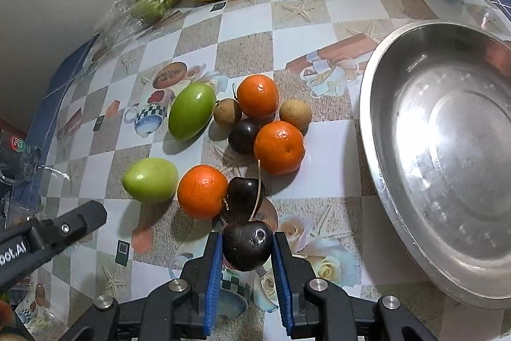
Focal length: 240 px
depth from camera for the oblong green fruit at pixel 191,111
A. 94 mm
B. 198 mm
B
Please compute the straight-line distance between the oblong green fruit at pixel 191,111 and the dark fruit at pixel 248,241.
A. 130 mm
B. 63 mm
A
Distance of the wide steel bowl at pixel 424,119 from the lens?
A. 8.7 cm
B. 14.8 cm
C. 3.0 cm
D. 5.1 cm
B
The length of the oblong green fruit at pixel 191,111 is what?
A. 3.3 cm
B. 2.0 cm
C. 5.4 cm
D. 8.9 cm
C
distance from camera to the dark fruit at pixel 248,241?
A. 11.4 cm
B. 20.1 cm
A
